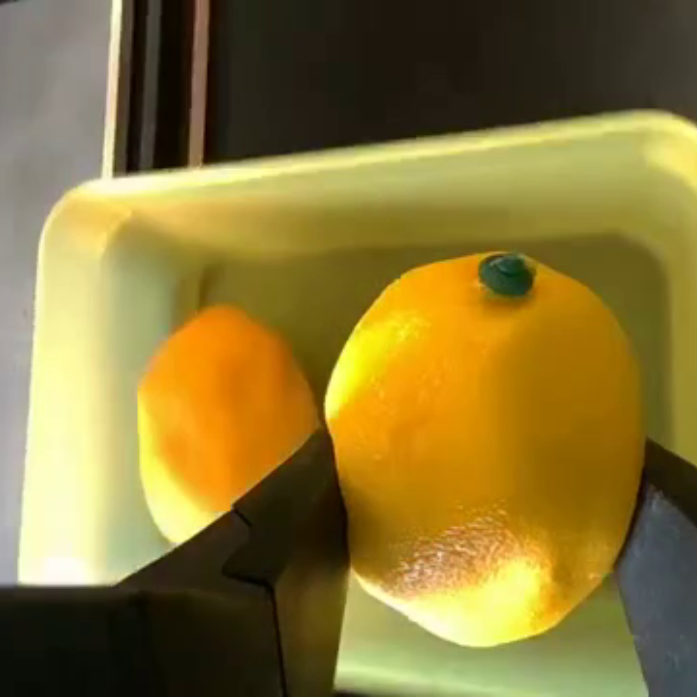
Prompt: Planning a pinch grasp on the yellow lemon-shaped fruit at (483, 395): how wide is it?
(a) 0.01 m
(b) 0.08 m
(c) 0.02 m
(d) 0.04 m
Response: d

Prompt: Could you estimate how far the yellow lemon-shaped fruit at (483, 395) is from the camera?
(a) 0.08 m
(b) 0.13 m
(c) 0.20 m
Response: a

